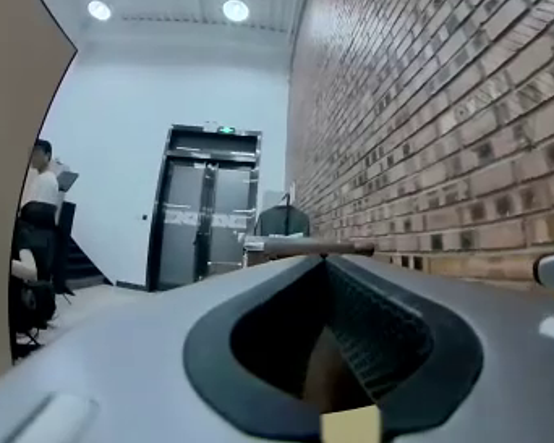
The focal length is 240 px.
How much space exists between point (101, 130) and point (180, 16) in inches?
119.18

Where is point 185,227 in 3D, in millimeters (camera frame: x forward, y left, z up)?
(4392, 1601, -143)

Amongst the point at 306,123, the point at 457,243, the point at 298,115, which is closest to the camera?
the point at 457,243

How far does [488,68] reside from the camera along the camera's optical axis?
0.329 meters

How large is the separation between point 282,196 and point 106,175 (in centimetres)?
326.9

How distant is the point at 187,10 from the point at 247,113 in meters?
2.832

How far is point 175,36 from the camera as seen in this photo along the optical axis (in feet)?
14.253

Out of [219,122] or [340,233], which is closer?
[340,233]

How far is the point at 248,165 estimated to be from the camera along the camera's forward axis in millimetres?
4541

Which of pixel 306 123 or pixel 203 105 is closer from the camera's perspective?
pixel 306 123

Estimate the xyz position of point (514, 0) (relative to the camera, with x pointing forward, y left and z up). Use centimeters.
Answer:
(20.3, -46.8, 39.9)

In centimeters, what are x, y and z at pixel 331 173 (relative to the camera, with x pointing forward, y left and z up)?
(156.5, -35.5, 30.6)

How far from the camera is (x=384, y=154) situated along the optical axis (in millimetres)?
852

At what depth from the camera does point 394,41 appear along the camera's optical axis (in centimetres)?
67.7

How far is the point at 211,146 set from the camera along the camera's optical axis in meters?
4.486

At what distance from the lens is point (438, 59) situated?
476 millimetres

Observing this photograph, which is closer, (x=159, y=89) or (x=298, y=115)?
(x=298, y=115)

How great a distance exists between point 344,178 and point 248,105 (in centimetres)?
391.0

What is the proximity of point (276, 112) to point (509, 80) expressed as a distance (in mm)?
4720

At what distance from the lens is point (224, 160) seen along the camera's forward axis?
4.504 meters

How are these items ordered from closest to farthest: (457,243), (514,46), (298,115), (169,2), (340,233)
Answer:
(514,46) < (457,243) < (340,233) < (298,115) < (169,2)

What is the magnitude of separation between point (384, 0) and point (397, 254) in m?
1.062

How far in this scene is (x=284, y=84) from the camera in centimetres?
459.3
